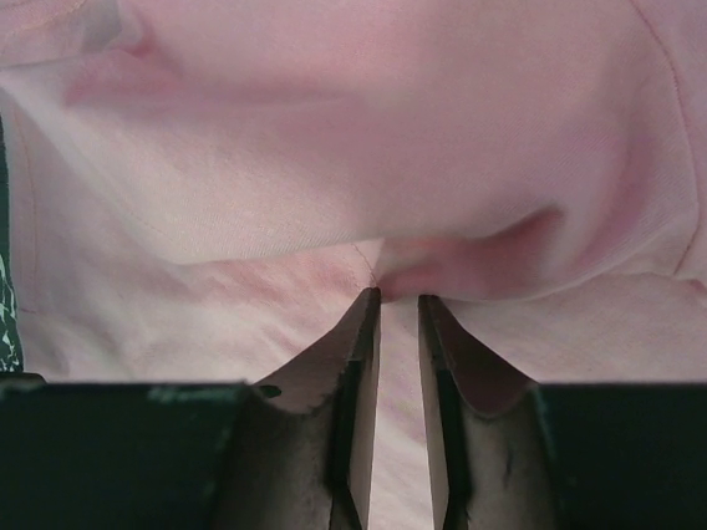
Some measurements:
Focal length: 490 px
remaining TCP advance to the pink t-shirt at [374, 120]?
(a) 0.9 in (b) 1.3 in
a
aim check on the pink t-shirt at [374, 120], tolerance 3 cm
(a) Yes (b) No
b
